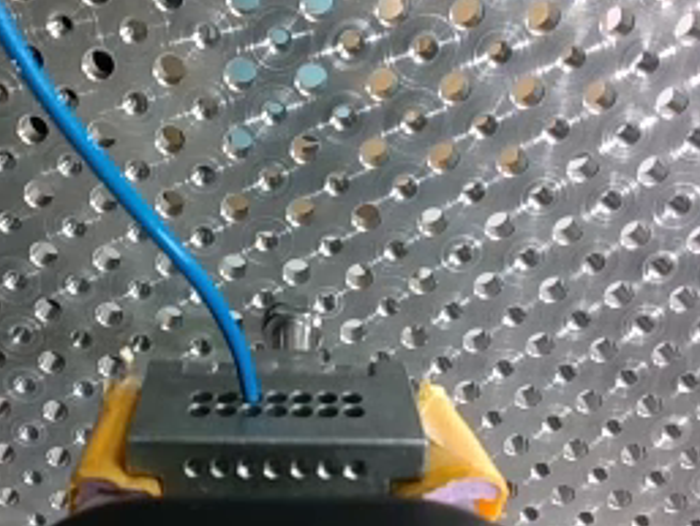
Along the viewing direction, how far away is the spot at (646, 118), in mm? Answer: Close to 246 mm.
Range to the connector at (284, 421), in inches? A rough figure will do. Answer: I'd estimate 4 in.
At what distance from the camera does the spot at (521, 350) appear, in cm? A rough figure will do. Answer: The depth is 28 cm.
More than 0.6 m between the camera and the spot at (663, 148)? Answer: No
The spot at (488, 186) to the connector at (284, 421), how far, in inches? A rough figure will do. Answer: Around 6 in, point to point.
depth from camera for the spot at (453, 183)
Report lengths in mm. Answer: Somewhere near 251 mm.
